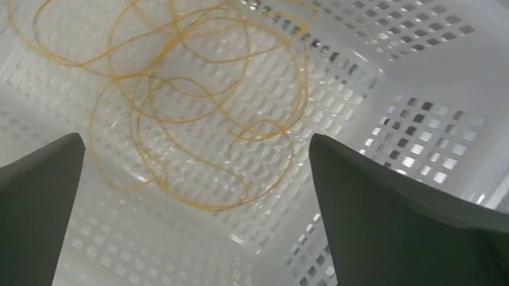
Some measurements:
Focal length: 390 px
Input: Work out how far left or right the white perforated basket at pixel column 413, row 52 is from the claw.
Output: Right 15.6 cm
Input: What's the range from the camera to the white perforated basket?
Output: 27.8 cm
